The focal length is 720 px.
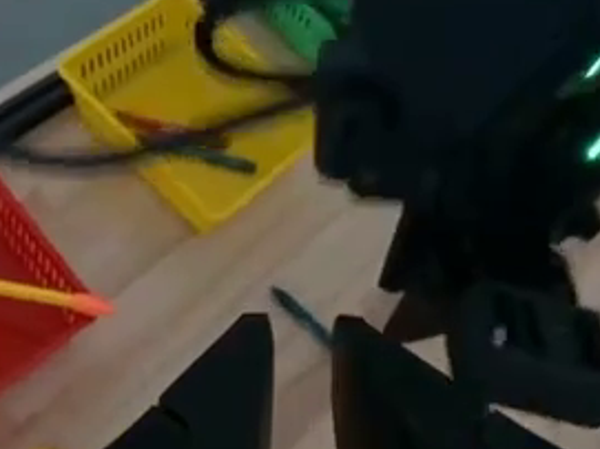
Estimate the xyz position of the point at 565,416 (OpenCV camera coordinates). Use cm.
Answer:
(8.0, 5.9, 22.3)

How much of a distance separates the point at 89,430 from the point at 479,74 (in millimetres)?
335

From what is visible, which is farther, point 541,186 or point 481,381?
point 541,186

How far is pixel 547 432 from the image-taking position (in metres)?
0.489

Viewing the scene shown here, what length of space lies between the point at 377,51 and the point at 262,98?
36.1 cm

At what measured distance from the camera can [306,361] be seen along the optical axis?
0.467m

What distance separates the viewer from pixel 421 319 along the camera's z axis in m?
0.304

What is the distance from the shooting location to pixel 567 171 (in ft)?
0.764

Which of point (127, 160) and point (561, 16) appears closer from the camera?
point (561, 16)

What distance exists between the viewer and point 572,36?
0.152 meters

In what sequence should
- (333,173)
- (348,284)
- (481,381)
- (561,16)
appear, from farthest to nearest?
(348,284) → (333,173) → (481,381) → (561,16)

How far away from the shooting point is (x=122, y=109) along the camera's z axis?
50.8cm

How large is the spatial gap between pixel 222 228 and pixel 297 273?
60 millimetres

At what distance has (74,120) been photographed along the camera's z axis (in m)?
0.496

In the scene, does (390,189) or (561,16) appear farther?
(390,189)

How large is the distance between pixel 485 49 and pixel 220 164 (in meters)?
0.355

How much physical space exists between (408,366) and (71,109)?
459mm

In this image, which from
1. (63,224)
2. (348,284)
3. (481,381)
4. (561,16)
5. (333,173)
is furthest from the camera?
(348,284)

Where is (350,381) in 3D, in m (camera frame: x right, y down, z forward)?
(0.006, 0.020, 0.092)

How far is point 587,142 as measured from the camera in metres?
0.224

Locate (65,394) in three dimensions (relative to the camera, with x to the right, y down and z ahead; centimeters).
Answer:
(-14.1, 10.2, 41.9)

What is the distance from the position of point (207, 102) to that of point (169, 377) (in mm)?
204

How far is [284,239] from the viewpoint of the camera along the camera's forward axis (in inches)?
19.69
